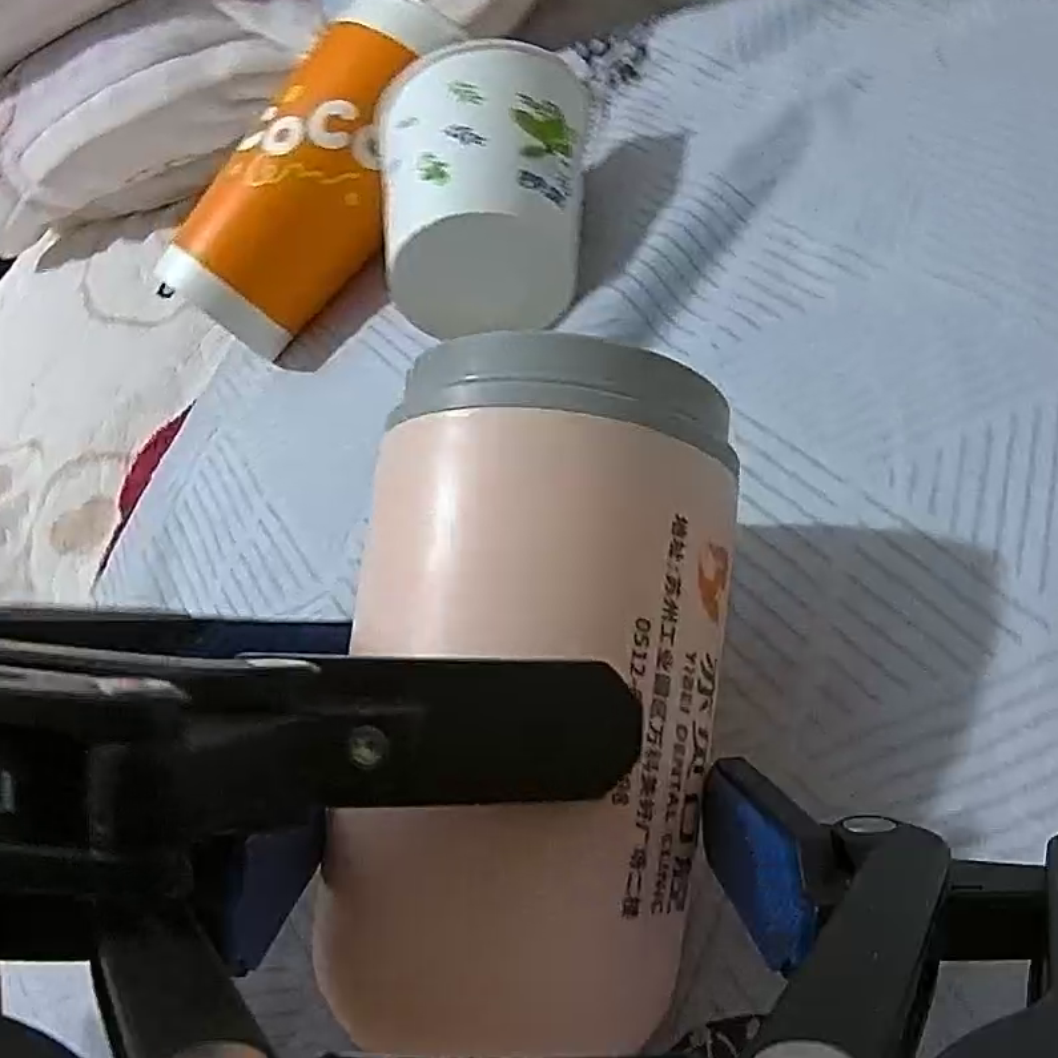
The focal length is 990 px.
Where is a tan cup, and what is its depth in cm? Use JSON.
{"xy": [555, 483], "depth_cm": 12.3}
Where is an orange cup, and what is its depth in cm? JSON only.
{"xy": [289, 220], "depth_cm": 32.3}
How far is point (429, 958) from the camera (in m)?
0.117
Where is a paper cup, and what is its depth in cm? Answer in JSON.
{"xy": [489, 123], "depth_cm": 25.9}
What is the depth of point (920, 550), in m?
0.182
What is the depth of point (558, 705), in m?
0.107
